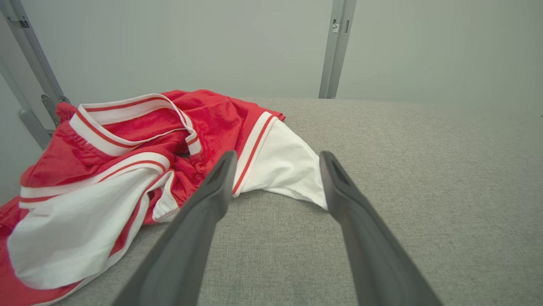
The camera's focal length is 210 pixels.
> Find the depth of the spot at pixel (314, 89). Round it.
76 centimetres
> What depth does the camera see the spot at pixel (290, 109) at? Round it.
39 centimetres
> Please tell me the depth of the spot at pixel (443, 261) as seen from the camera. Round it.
17 centimetres
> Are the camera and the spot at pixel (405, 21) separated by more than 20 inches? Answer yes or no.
yes
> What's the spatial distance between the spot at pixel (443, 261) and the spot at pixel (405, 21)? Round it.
74 centimetres
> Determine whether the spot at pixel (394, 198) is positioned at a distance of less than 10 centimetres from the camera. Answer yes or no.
no
